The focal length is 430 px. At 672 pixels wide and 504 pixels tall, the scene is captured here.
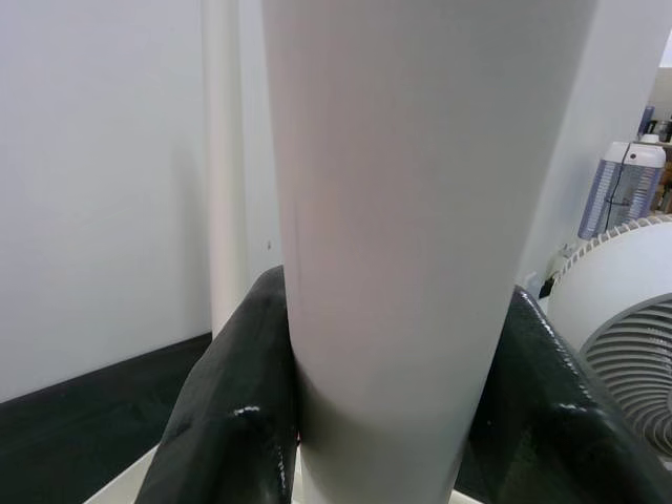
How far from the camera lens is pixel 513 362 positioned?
0.060 metres

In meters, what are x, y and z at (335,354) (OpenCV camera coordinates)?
(0.000, 0.015, 0.058)

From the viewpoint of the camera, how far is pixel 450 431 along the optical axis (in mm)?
62

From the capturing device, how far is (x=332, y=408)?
0.062 metres

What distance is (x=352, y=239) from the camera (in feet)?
0.171

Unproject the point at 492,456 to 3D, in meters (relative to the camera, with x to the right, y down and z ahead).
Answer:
(0.024, 0.031, 0.062)

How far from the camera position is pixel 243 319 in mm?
65

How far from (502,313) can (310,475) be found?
0.046 m

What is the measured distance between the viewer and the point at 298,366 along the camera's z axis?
6.4cm

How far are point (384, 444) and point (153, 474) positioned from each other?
3.2cm

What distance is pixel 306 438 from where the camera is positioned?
7.0cm

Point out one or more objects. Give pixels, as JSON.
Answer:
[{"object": "white tube", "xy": [411, 232]}]

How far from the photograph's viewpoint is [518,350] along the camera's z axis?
0.061 metres

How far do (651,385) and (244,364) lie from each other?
47.6 centimetres

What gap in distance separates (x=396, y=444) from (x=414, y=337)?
0.019m
